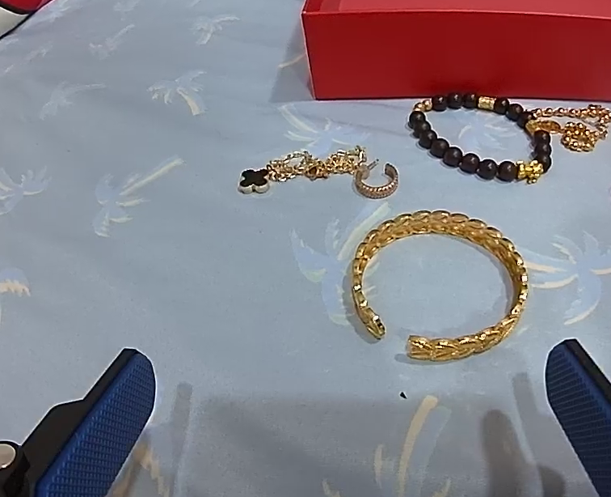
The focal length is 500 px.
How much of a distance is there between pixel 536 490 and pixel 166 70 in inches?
11.77

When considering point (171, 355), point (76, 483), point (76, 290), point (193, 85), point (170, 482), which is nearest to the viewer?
point (76, 483)

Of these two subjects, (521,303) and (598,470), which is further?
(521,303)

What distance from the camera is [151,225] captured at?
20.2 centimetres

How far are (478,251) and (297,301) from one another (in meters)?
0.066

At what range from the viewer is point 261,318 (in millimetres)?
164

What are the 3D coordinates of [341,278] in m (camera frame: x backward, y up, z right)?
(-0.171, -0.010, 0.012)

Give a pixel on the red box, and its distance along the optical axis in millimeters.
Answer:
[516,56], 209 millimeters

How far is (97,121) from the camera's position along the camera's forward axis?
0.268 m

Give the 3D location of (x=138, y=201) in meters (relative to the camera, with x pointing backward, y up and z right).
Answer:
(-0.213, 0.020, -0.075)

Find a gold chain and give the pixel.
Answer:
[581,129]

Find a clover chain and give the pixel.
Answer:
(306, 169)

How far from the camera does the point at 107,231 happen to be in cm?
20.4

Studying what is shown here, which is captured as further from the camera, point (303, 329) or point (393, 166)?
point (393, 166)

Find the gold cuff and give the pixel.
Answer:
(440,282)

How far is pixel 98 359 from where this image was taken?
16.1 centimetres

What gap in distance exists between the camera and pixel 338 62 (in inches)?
9.02

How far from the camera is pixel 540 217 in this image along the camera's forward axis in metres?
0.175

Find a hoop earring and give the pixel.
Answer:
(377, 181)

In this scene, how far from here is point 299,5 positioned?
340 mm

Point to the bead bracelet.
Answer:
[480,137]

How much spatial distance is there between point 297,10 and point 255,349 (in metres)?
0.270

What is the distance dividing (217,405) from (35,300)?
3.73 inches
